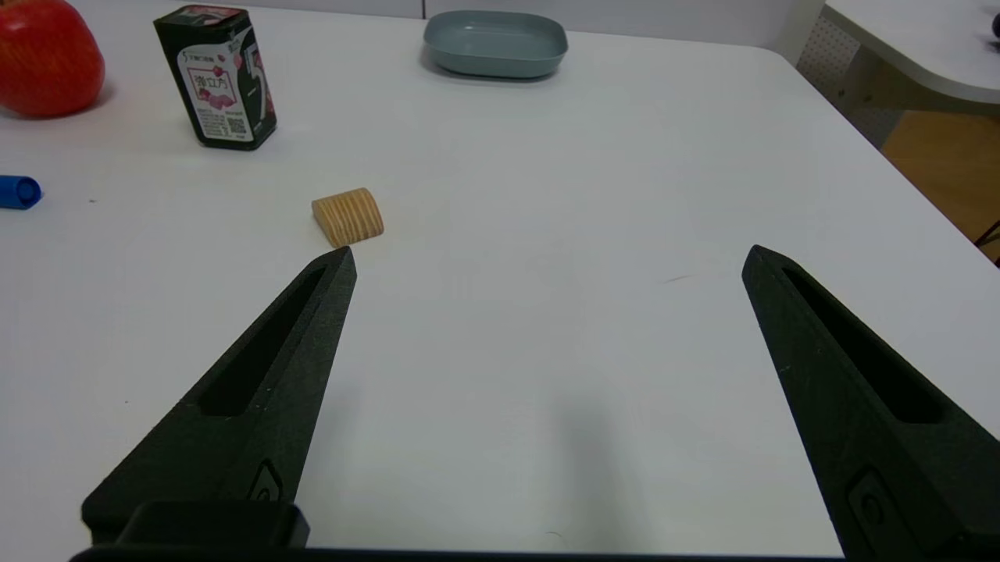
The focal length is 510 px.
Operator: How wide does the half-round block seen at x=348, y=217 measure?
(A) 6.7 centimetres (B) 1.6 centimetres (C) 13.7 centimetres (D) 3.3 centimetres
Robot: (D)
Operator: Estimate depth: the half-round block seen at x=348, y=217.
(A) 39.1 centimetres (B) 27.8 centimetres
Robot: (B)
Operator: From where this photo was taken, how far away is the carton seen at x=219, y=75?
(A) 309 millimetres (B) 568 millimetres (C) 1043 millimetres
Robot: (A)
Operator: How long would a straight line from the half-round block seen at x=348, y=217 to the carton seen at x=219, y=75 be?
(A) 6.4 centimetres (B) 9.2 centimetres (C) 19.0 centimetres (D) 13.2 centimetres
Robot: (D)
